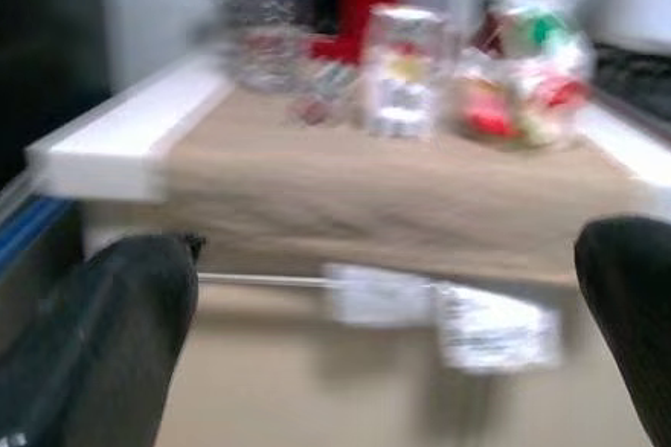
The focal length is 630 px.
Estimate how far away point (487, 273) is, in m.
0.447
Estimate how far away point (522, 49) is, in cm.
46.9
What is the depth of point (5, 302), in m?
0.461
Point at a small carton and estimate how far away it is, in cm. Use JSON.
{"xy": [400, 70], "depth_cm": 48.5}
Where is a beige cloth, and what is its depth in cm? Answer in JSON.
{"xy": [378, 192], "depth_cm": 43.7}
